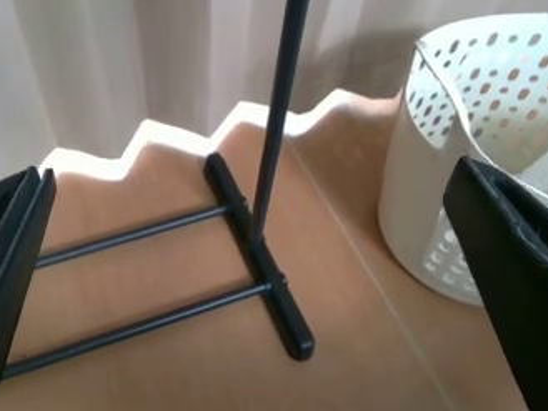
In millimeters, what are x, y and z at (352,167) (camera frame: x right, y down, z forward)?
(149, -76, 1097)

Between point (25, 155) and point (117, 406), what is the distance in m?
0.442

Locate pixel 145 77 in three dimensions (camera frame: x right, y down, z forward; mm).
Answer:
(-220, -221, 920)

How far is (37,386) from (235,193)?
0.454 m

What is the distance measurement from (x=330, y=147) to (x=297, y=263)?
0.946ft

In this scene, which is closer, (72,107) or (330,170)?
(72,107)

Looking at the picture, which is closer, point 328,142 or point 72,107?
point 72,107

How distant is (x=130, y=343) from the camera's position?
32.40 inches

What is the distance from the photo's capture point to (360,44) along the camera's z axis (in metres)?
1.065

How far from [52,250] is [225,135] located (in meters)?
0.400

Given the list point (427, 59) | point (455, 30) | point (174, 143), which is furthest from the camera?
point (174, 143)

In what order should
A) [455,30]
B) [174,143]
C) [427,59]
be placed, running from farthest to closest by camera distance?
[174,143] > [455,30] > [427,59]

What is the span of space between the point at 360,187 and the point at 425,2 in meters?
0.353

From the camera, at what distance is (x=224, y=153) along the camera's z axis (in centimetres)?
107.0

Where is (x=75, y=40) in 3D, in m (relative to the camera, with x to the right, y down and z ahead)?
(-0.281, -0.235, 0.749)

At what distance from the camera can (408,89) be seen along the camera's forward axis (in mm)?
825

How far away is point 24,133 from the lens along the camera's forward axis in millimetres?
859

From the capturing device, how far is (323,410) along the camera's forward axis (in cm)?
80.2

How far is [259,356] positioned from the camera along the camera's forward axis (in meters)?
0.838

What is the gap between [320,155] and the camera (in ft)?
3.632

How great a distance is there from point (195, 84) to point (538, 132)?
24.01 inches

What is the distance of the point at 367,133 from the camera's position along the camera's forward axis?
3.801 feet
